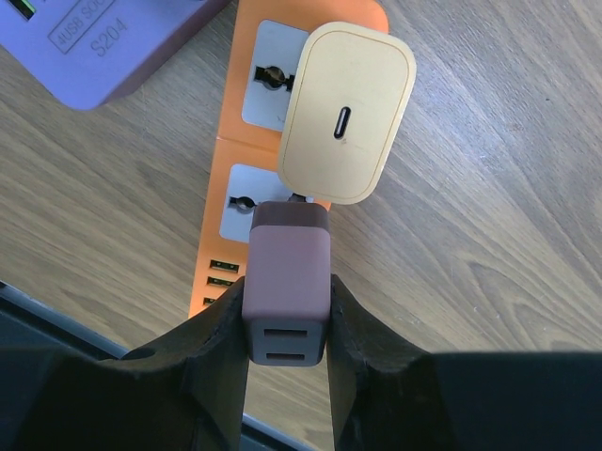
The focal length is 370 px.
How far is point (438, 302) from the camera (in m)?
0.218
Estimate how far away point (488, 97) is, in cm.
16.1
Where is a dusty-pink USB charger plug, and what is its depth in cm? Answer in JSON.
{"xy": [289, 283], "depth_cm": 11.3}
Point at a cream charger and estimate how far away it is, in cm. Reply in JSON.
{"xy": [347, 113], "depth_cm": 9.2}
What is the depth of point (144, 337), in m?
0.224
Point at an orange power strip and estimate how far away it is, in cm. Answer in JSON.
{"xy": [218, 226], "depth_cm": 15.1}
